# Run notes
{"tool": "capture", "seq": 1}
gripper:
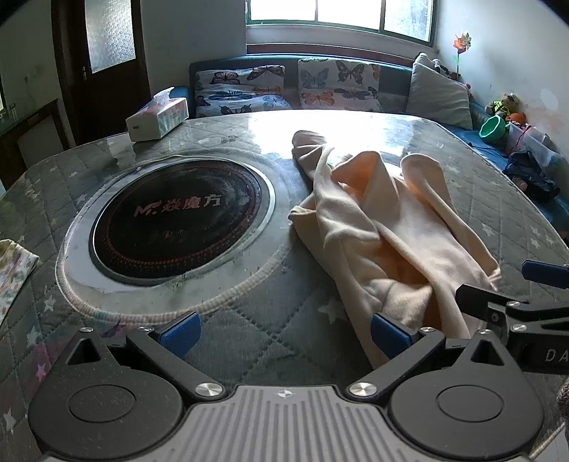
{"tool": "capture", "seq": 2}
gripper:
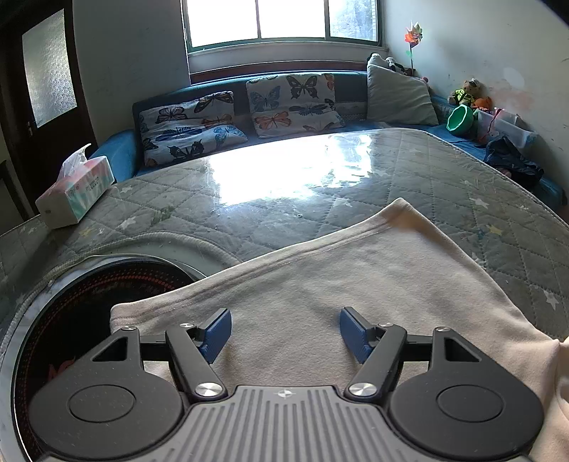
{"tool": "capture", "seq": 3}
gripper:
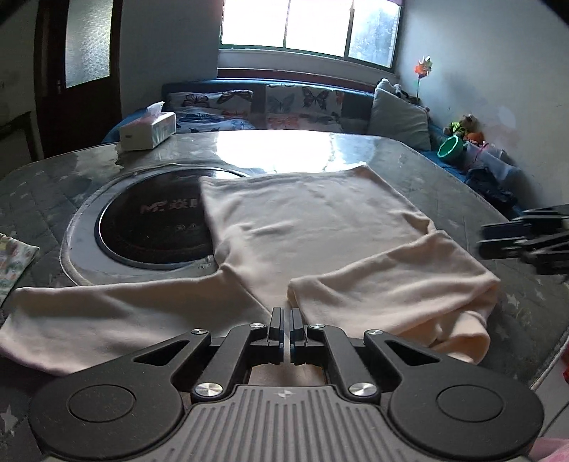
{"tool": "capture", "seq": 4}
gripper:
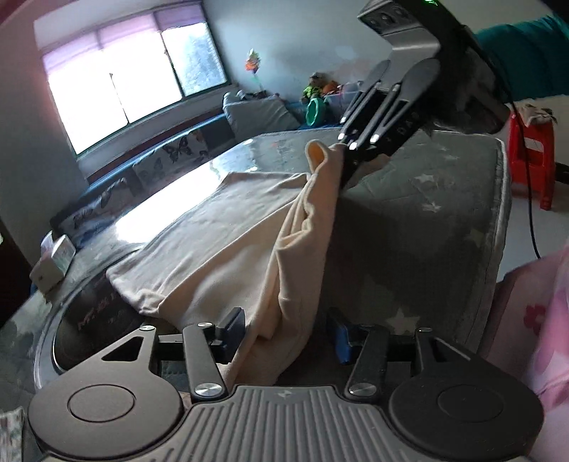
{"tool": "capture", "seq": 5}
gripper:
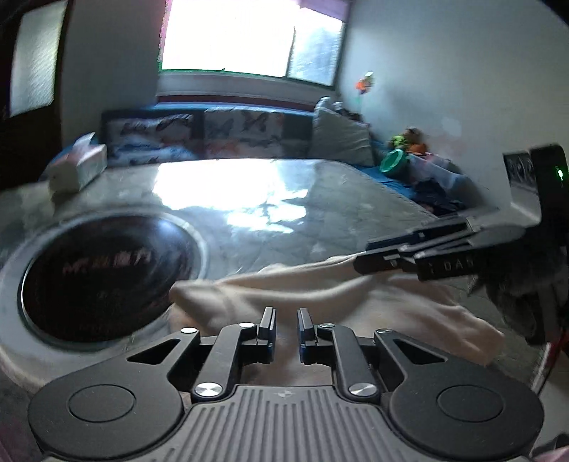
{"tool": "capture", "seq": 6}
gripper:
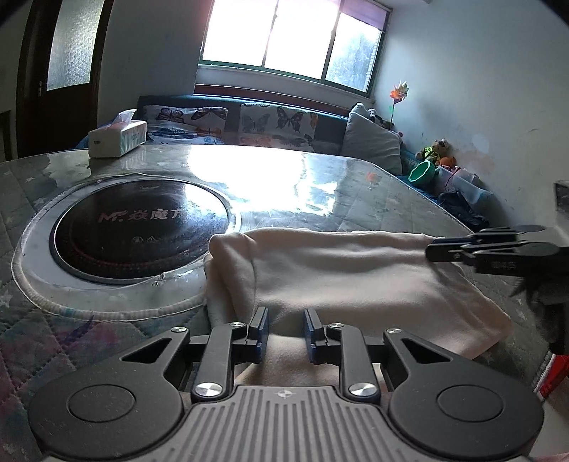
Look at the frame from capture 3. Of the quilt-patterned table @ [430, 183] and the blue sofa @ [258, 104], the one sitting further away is the blue sofa.
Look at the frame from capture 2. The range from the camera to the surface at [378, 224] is 23.3 cm.
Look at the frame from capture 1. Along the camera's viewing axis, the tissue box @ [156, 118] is 41.8 cm out.
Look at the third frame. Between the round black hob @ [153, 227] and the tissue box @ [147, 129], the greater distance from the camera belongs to the tissue box.
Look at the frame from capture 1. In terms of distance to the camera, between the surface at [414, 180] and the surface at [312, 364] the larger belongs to the surface at [414, 180].
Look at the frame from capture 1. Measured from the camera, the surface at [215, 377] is 16.1 cm away.
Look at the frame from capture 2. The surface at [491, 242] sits 21.9 cm from the camera.
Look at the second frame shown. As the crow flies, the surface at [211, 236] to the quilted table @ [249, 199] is 7.1 cm.
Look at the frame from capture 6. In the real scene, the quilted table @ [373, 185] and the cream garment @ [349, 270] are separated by 40.0 cm, point to point.
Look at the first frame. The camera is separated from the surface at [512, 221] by 29.0 cm.
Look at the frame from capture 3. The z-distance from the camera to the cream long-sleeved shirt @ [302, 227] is 29.2 cm.
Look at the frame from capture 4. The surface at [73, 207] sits 141.7 cm from the camera.
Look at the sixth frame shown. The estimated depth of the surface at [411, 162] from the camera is 215.5 cm.
